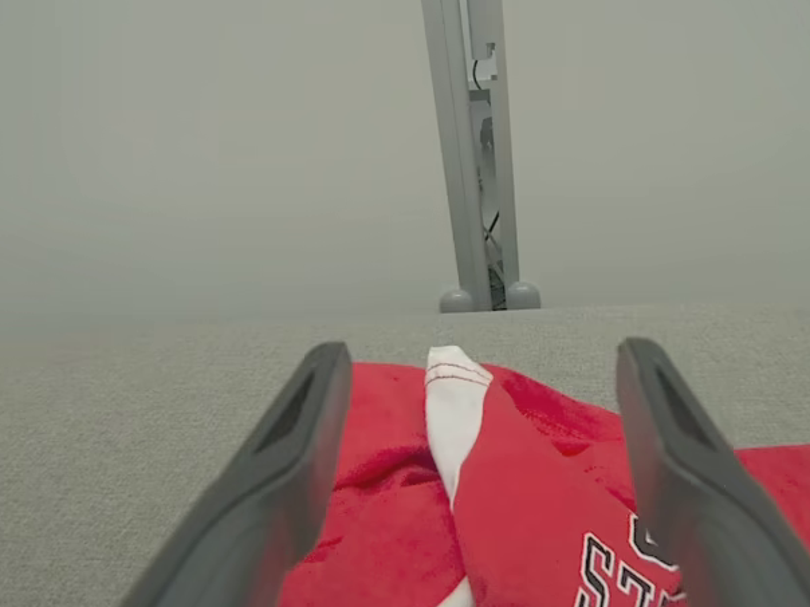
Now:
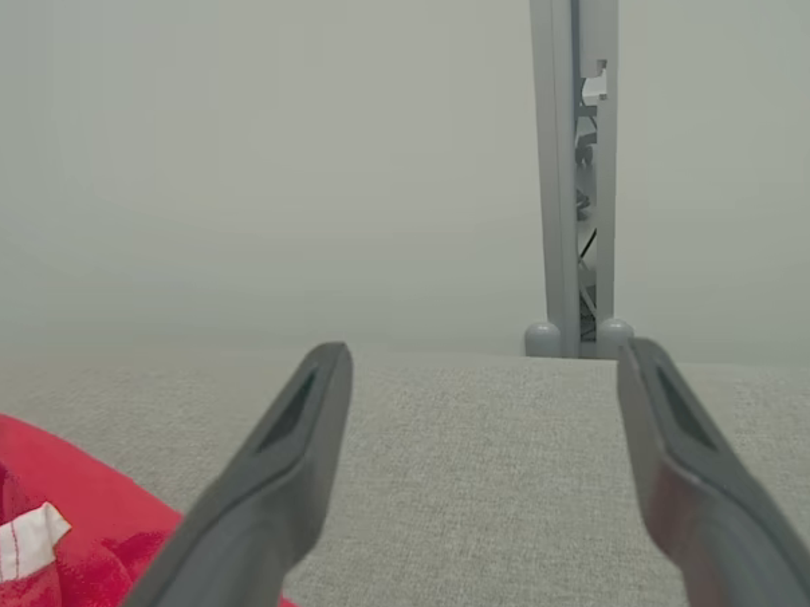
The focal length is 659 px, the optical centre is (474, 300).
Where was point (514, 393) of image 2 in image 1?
[429, 340]
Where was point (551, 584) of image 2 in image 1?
hidden
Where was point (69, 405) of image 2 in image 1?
[9, 388]
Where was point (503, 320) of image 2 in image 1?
[417, 287]
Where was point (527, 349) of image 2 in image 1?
[441, 311]
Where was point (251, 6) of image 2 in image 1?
[151, 1]
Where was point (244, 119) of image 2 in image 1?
[151, 113]
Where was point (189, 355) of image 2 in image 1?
[121, 336]
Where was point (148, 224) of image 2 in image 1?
[58, 222]
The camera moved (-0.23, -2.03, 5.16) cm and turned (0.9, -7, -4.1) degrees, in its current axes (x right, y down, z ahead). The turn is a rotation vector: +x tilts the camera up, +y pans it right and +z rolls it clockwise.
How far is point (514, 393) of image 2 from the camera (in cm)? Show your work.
Same point in image 1: (429, 340)
Lens distortion: small
Corrected for the turn = (429, 340) rotated by (-0.9, 7, 4.1) degrees = (506, 350)
Disparity in y = 350 - 393 = -43 px
Pixels from centre = 350 - 300 = 50 px
Depth = (focal length * move down - pixels from centre * move ahead) / disparity = (659 * (-2.03) - 50 * 5.16) / (-43) = (-1337.77 - 258) / (-43) = -1595.77 / (-43) = 37.1 cm
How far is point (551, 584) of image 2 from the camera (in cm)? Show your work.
Same point in image 1: hidden, so can't triangulate
Depth by eye ~ 24.1 cm
